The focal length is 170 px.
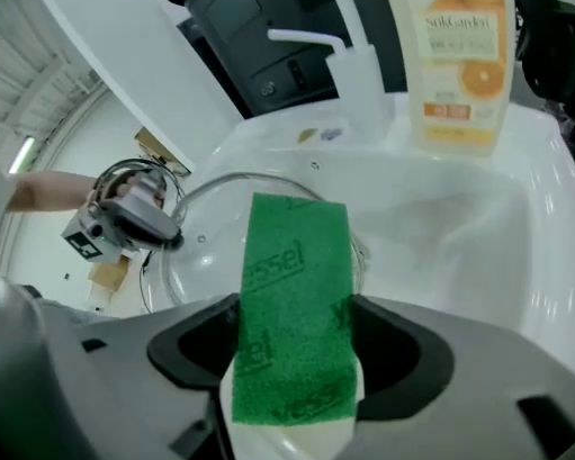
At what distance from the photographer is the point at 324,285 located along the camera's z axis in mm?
92

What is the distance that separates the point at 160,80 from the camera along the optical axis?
0.990 ft

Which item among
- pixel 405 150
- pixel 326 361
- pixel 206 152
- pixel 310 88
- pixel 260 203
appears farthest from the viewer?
pixel 206 152

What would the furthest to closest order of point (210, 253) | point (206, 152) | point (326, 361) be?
point (206, 152) → point (210, 253) → point (326, 361)

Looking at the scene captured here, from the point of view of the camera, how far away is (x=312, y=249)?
3.86 inches

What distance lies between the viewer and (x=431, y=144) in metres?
0.130

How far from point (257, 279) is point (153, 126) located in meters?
0.568

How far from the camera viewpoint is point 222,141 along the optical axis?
1.595ft

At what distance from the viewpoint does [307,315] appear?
0.285 ft

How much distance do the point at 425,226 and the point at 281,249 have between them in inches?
9.32

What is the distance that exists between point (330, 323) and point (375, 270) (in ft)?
0.744

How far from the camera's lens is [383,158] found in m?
0.184

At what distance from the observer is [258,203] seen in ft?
0.344

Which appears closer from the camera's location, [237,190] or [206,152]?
[237,190]

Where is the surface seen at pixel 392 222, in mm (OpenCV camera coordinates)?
(173, -11, 252)

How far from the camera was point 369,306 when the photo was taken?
2.92 inches

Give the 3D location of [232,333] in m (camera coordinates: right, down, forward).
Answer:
(-0.028, 0.054, 0.080)

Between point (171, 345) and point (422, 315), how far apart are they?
0.311 ft

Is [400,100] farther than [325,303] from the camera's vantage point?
Yes

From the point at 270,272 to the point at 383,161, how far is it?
0.640 ft

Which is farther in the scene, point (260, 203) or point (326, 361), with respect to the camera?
point (260, 203)

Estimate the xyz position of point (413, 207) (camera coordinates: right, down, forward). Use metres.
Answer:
(0.179, -0.029, 0.205)

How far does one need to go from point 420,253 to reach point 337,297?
0.737 feet
